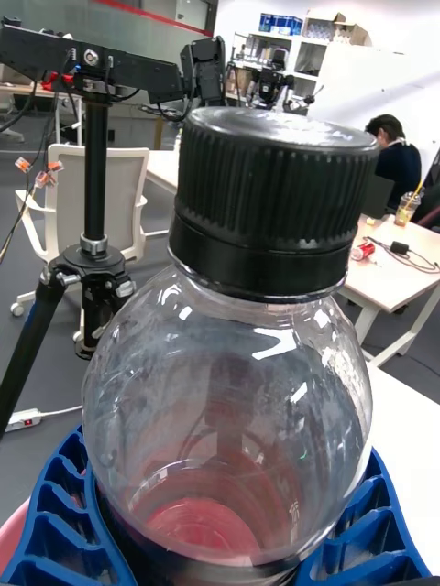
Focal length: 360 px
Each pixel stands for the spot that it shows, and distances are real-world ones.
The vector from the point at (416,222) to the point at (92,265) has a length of two hundred thirty centimetres.
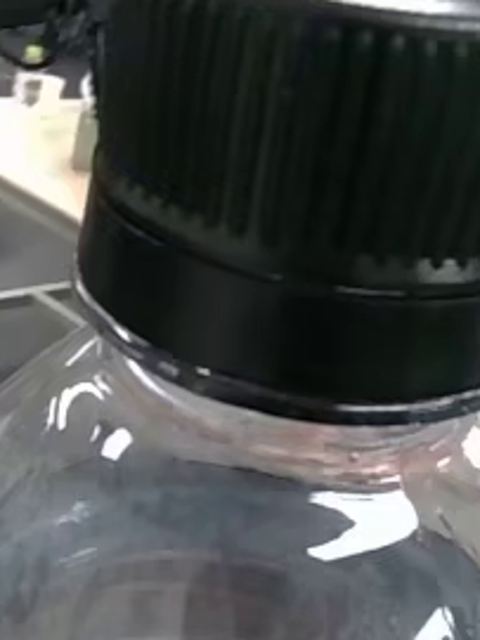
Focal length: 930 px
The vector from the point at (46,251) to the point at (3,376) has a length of one hundred eight centimetres.
